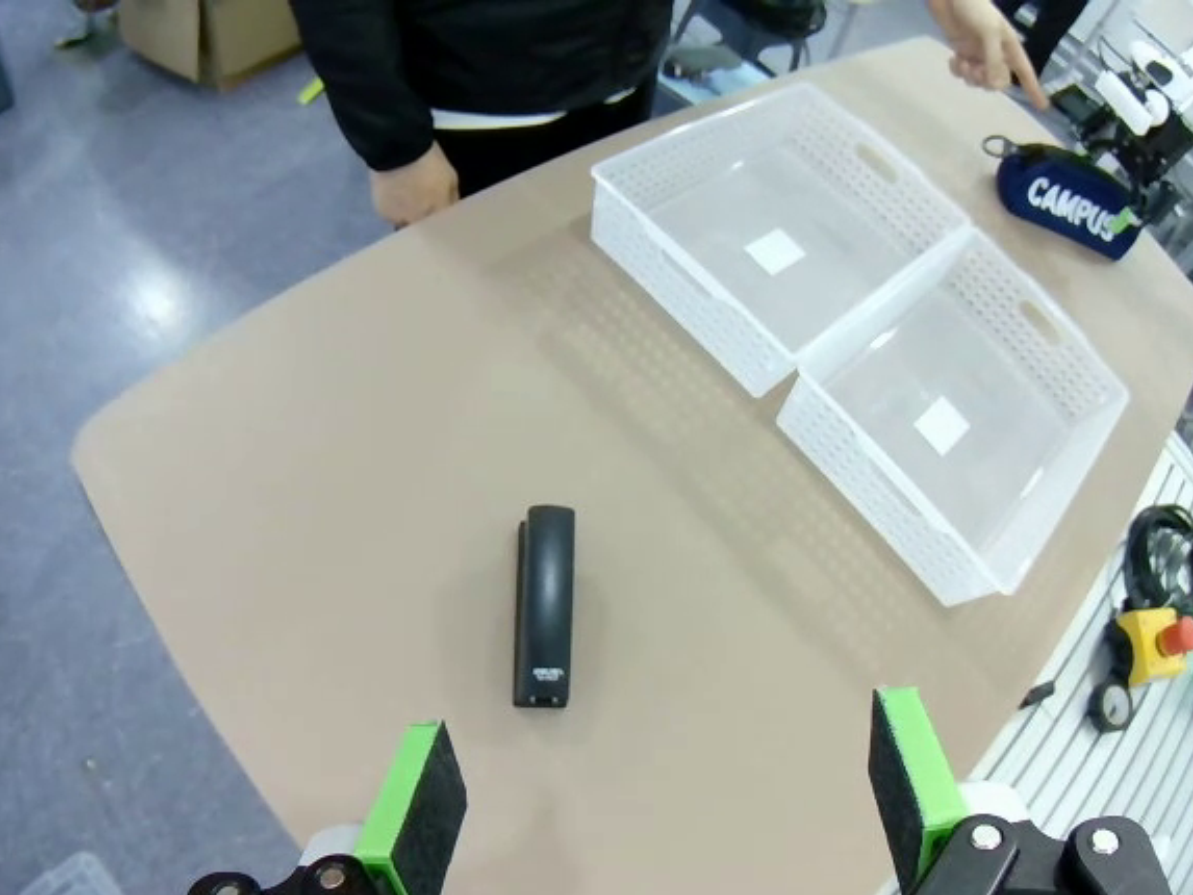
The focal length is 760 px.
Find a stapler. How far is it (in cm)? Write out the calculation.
Location: (542, 608)
Endpoints: (541, 706), (547, 506)
Apparent size = √((547 − 541)² + (706 − 506)²) = 200 px
Physical size ≈ 11.5 cm
Distance = focal length × physical size / apparent size = 760 × 11.5 / 200 = 43.7 cm
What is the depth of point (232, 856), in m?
1.129
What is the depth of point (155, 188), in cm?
166.3
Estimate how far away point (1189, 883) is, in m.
0.594
